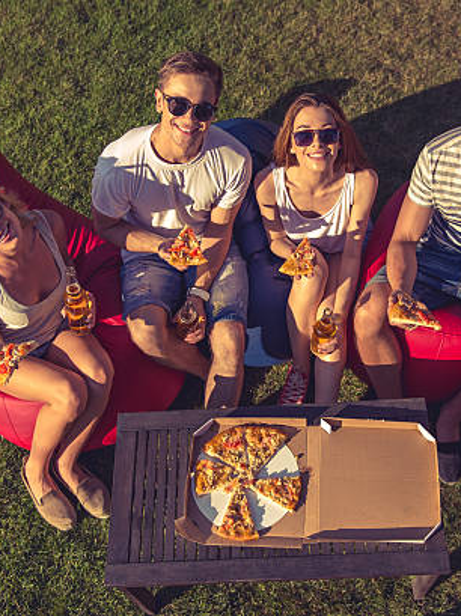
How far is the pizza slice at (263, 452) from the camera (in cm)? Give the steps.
Edge pixels: (253, 426), (253, 478)
Real size ~ 26.8 cm
Size in pixels = 478 - 426 = 52 px
Focal length ~ 650 px
Distance from the camera = focal length * real size / size in pixels = 650 * 26.8 / 52 = 335.0 cm
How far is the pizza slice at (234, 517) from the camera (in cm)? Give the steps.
Edge pixels: (239, 486), (239, 541)
Real size ~ 26.9 cm
Size in pixels = 541 - 486 = 55 px
Distance from the camera = focal length * real size / size in pixels = 650 * 26.9 / 55 = 317.9 cm
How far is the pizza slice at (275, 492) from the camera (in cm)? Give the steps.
Edge pixels: (248, 487), (303, 487)
Real size ~ 27.2 cm
Size in pixels = 303 - 248 = 55 px
Distance from the camera = focal length * real size / size in pixels = 650 * 27.2 / 55 = 321.5 cm
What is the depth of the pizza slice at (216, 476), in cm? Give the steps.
Edge pixels: (194, 475), (238, 475)
Real size ~ 22.8 cm
Size in pixels = 238 - 194 = 44 px
Distance from the camera = focal length * real size / size in pixels = 650 * 22.8 / 44 = 336.8 cm
